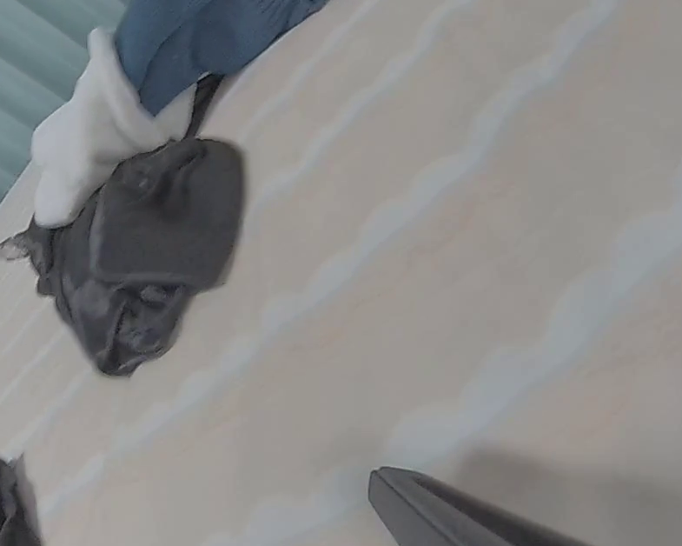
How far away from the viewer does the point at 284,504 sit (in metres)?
0.147

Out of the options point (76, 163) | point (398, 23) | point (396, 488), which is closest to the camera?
point (396, 488)

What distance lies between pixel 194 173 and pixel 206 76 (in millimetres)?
133

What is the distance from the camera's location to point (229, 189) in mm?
259

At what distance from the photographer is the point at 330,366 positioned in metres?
0.168

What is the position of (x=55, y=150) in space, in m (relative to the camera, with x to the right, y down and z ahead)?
(-0.215, -0.098, 0.294)

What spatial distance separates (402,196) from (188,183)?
0.150m

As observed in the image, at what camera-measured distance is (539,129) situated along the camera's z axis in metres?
0.165

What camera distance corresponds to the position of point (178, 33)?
0.991 ft

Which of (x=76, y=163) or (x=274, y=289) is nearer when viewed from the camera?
(x=274, y=289)

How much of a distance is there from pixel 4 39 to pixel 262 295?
1560 mm

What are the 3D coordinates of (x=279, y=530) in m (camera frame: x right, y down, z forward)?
(-0.015, 0.086, 0.142)

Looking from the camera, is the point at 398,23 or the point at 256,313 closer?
the point at 256,313

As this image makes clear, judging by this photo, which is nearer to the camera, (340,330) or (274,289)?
(340,330)

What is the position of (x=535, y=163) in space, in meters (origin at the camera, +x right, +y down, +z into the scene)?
(0.069, -0.036, 0.160)

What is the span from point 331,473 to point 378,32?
233 millimetres

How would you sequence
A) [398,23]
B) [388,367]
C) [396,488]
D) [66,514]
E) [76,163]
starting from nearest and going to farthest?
[396,488]
[388,367]
[66,514]
[398,23]
[76,163]

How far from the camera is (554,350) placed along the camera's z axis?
128 millimetres

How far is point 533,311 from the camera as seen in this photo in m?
0.138

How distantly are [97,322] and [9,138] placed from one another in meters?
1.560

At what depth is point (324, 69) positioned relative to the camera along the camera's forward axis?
0.276 meters

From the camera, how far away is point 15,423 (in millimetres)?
293

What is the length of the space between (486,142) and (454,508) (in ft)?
0.443
